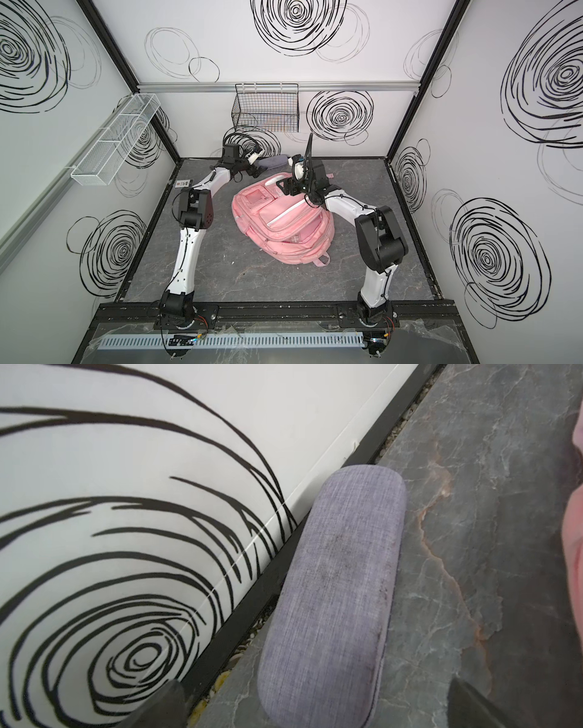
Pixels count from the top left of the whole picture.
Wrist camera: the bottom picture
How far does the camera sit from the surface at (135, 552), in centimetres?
17.6 centimetres
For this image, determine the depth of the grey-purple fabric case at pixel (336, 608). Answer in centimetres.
14.7 centimetres
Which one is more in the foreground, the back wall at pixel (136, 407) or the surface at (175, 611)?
the back wall at pixel (136, 407)
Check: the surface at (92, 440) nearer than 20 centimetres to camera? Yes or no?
yes
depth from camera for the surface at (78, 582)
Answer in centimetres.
16.2 centimetres
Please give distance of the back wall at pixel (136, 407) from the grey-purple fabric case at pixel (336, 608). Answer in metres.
0.140 metres
